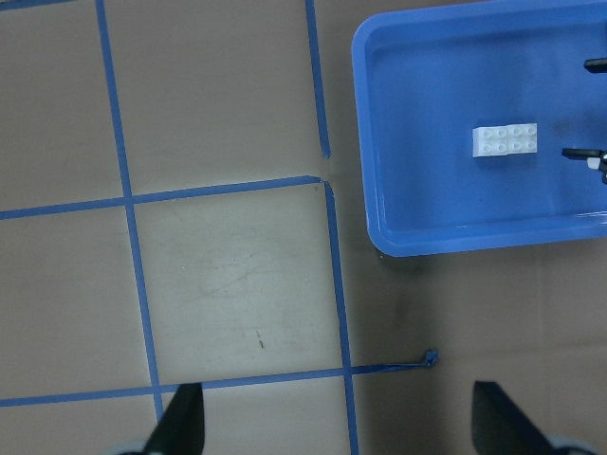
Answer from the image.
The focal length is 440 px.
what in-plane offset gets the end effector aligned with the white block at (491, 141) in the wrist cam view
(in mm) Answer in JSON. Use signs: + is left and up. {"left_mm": -192, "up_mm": 117}
